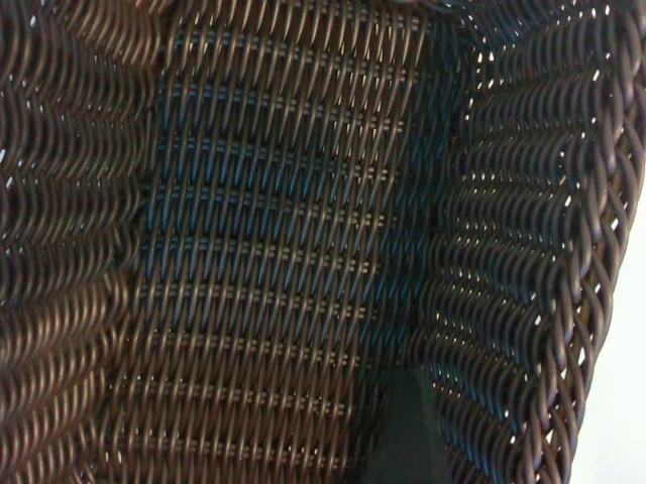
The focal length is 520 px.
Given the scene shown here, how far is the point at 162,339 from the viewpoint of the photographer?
0.24 m

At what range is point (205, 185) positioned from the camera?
0.24 metres

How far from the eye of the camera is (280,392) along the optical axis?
24.8cm

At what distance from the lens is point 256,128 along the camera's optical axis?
0.24 meters

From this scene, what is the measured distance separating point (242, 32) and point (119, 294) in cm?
12.9

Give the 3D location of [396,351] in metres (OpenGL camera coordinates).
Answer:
(0.032, -0.059, -0.250)

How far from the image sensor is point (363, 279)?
9.83 inches

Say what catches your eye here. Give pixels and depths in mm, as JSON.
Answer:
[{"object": "basket floor", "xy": [261, 261], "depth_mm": 244}]

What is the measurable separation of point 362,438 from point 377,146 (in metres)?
0.14

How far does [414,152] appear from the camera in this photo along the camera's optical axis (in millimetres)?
246

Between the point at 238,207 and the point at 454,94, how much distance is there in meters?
0.11

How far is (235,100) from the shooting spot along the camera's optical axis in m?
0.24

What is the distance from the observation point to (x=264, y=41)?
0.24 meters

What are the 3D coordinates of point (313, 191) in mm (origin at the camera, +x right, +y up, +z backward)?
(-7, 18, -243)

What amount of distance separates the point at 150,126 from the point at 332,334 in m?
0.13
